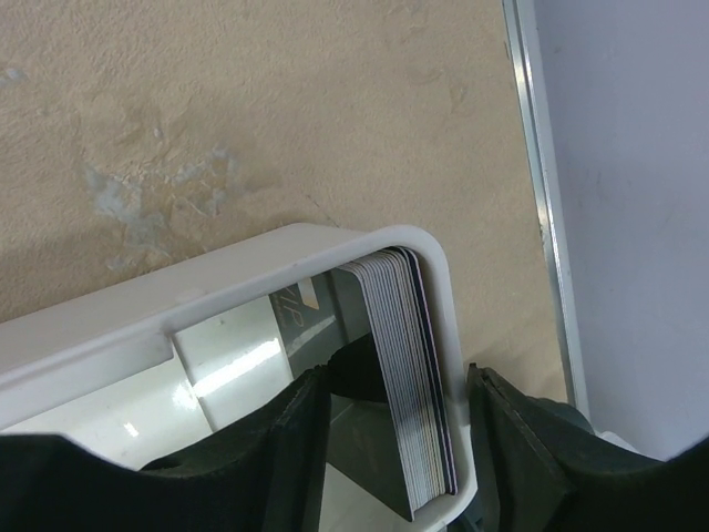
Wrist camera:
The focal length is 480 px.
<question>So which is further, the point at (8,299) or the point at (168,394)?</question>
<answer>the point at (168,394)</answer>
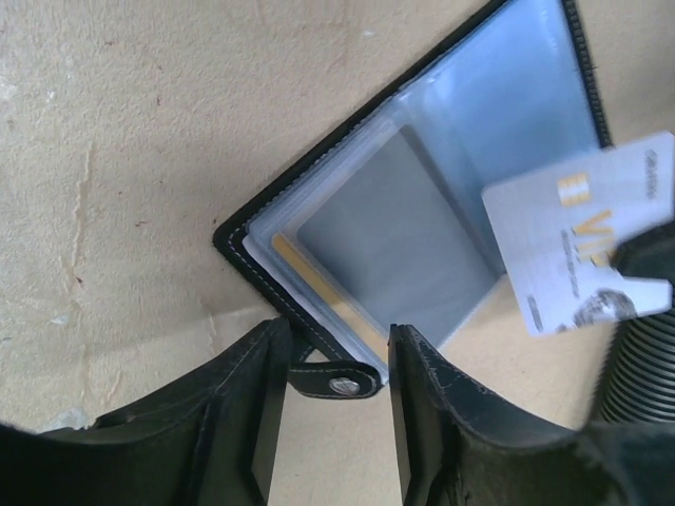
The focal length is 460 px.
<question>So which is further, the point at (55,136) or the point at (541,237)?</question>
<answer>the point at (541,237)</answer>
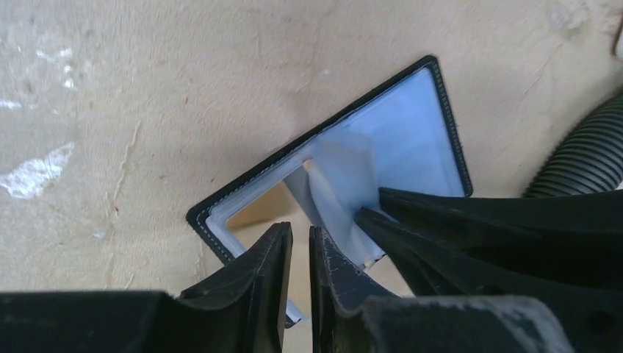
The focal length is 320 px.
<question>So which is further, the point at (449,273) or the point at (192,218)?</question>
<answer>the point at (192,218)</answer>
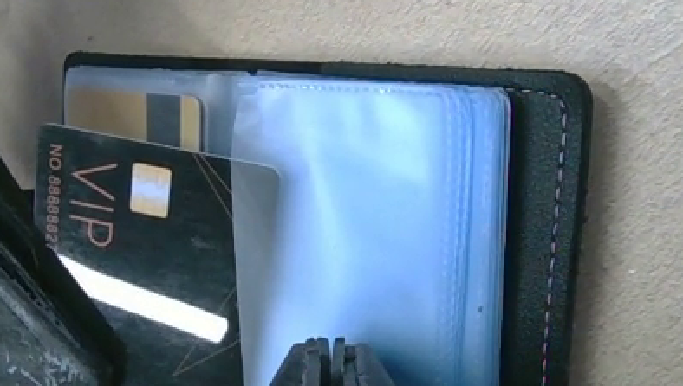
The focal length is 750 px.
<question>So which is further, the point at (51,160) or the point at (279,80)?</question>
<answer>the point at (51,160)</answer>
